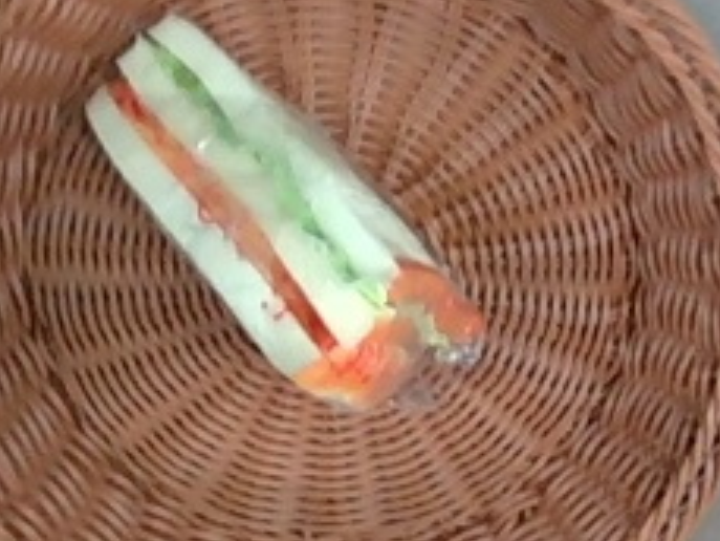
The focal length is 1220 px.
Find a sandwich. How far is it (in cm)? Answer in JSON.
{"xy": [281, 218], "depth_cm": 34.8}
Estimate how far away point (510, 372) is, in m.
0.444
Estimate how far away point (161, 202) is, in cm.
37.7
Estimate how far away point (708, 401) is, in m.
0.401
